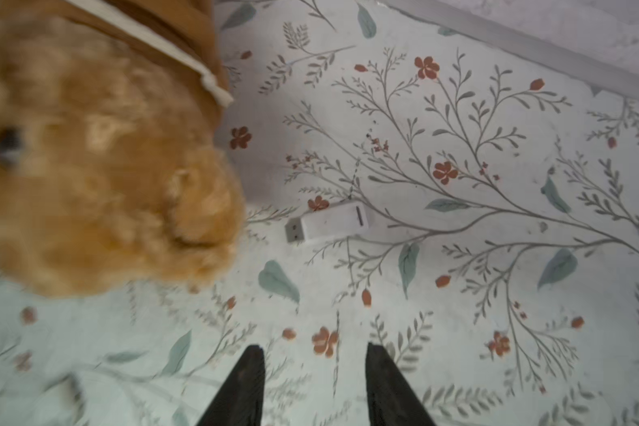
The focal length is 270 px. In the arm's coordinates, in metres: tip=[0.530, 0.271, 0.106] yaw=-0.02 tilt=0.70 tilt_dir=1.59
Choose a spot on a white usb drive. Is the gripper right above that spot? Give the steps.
White usb drive: at (326, 222)
Spot straight below the gripper: (319, 324)
Gap right in the picture ≈ 0.004 m
Gap up in the picture ≈ 0.061 m
Picture right, in the arm's axes = (cos(yaw), sin(yaw)) = (cos(-0.02), sin(-0.02)) = (1.000, -0.020)
Picture up, in the arm's axes = (-sin(yaw), cos(yaw)) = (0.020, 1.000)
Move = gap right * picture right + gap up * picture up = 0.004 * (1.000, -0.020) + 0.061 * (0.020, 1.000) = (0.005, 0.061) m
Target = tip + move = (0.530, 0.271) + (0.005, 0.061) = (0.535, 0.332) m
Length of the move = sqrt(0.005^2 + 0.061^2) = 0.061 m
Lined up (within 0.02 m)? 0.061 >= 0.02, so no
